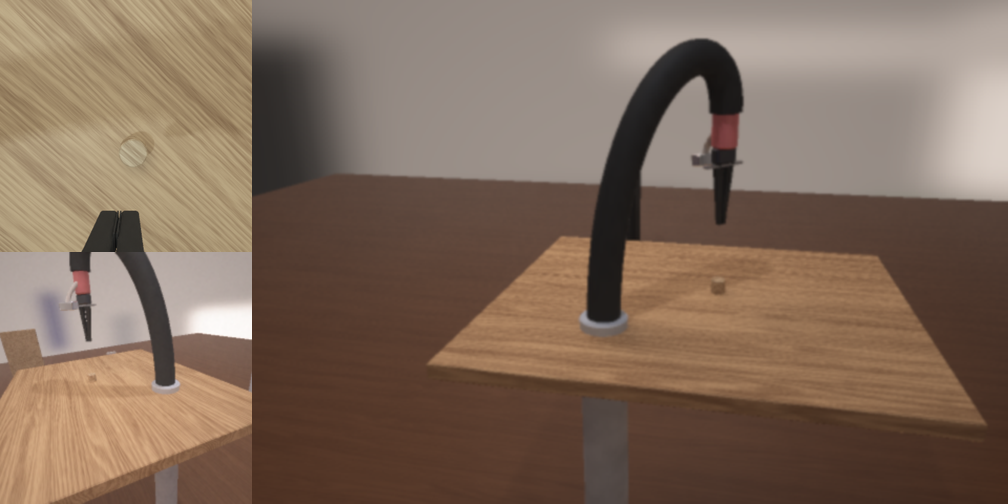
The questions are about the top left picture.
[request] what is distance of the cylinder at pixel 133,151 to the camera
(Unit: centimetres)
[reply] 24
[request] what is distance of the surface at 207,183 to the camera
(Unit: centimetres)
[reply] 27
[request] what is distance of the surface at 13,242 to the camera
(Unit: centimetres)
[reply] 28
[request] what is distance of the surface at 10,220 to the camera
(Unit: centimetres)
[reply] 28
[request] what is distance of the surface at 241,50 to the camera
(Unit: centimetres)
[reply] 25
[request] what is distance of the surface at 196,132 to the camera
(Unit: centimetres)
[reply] 26
